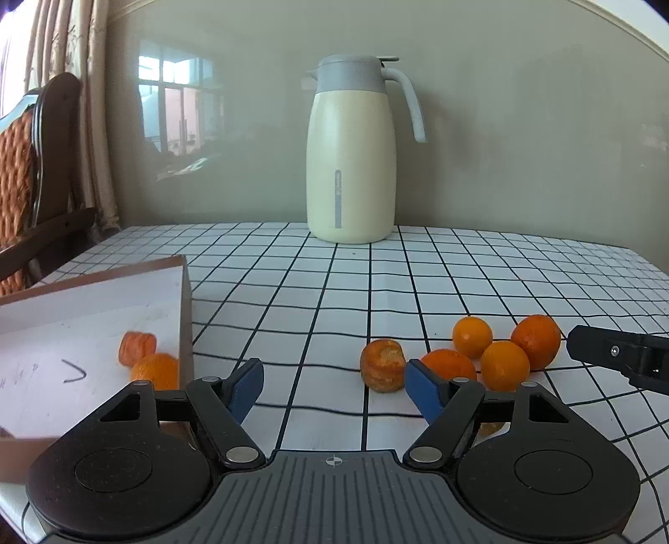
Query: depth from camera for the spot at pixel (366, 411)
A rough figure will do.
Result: roughly 7 inches
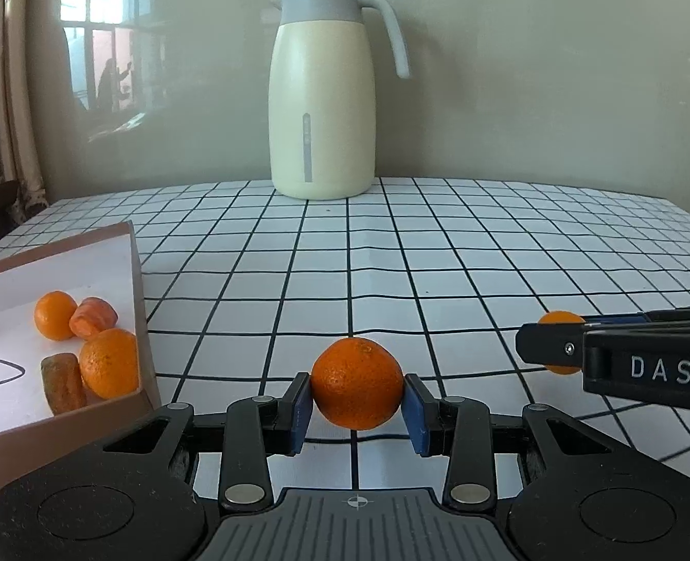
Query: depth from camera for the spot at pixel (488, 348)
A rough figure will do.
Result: roughly 9 inches
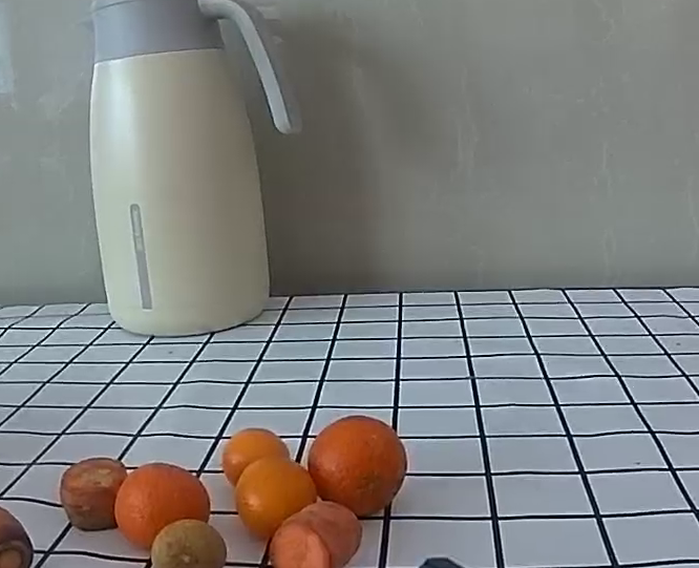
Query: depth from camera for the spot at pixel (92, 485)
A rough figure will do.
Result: roughly 13 inches
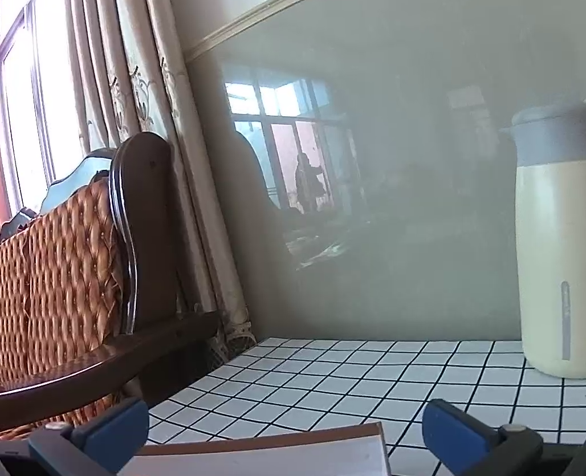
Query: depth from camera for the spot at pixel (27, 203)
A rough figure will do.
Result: roughly 63 inches
